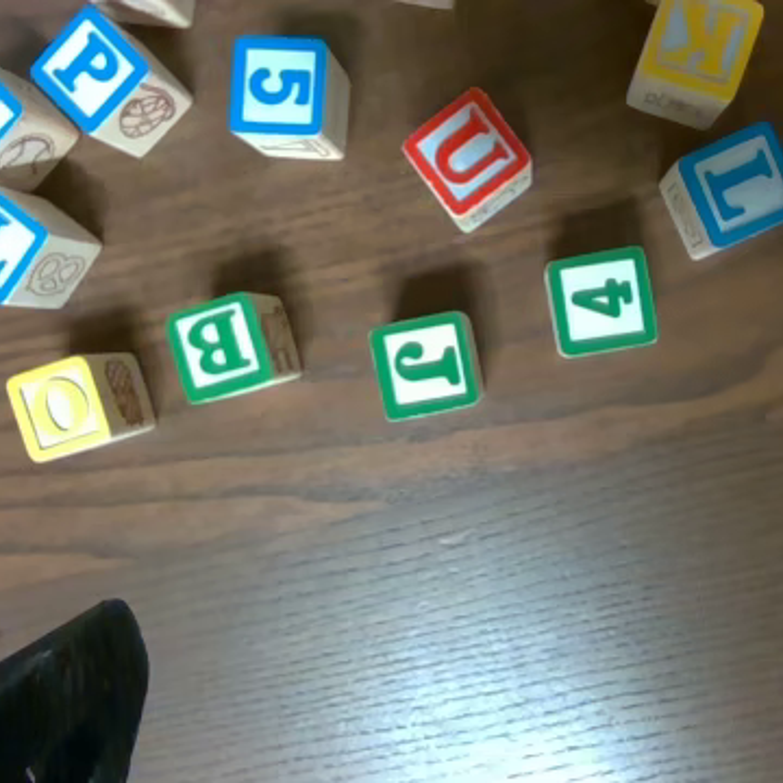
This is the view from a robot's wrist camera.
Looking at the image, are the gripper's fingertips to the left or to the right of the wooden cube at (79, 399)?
right
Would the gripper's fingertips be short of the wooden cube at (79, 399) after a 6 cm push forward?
yes
